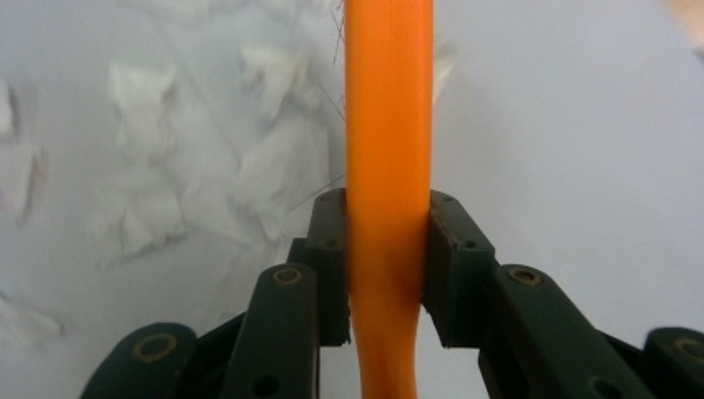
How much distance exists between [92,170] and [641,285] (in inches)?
12.02

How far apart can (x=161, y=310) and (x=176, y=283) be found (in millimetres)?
14

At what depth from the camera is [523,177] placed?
0.678 feet

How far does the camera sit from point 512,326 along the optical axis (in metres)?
0.062

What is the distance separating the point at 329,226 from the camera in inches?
3.39

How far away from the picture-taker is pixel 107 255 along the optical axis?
0.565 ft

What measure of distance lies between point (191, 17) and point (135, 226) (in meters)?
0.119

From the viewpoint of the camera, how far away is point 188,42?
0.198m

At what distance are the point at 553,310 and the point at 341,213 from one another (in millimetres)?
52

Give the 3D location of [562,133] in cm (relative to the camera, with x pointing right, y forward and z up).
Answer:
(12.7, 21.5, 4.0)

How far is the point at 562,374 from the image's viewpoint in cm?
4.8

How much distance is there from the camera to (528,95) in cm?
21.7

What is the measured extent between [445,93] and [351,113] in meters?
0.140

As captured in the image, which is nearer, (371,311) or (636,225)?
(371,311)

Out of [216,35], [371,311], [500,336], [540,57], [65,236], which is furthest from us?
[540,57]

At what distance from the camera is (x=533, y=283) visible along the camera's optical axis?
0.228ft

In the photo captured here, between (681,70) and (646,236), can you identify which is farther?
(681,70)

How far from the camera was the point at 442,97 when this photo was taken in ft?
0.686

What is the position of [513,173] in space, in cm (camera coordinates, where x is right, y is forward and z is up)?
(9.4, 20.6, 1.5)

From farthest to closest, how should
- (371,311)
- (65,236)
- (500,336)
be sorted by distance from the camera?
(65,236) → (371,311) → (500,336)

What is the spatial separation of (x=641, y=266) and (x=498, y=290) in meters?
0.199

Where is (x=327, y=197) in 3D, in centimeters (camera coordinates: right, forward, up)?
(-0.7, 10.8, 0.1)

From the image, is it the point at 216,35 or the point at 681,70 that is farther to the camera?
the point at 681,70
